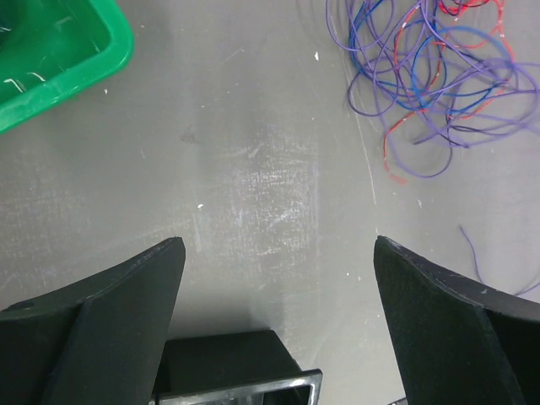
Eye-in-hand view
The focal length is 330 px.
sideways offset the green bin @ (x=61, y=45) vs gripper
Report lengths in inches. left 6
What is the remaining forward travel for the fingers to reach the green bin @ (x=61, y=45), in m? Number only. 0.13
